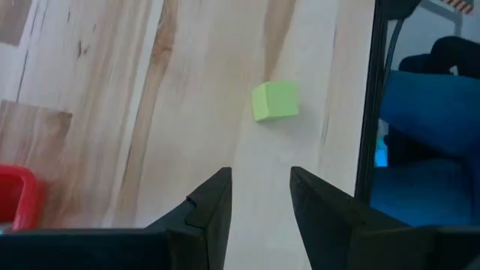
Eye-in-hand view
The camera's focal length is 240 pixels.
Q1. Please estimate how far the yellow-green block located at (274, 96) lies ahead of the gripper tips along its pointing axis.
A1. 0.105 m ahead.

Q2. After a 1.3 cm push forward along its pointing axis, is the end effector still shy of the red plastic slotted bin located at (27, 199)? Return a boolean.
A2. true

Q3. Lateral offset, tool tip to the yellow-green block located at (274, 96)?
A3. 0.016 m right.

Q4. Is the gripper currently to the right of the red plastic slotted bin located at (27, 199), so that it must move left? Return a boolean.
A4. true

